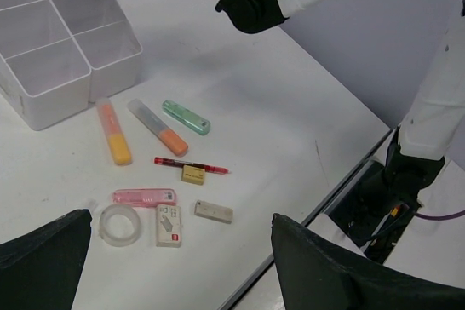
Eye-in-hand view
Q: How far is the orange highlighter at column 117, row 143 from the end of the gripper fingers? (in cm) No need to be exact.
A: 34 centimeters.
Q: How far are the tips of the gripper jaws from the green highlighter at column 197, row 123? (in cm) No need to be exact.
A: 40 centimeters.
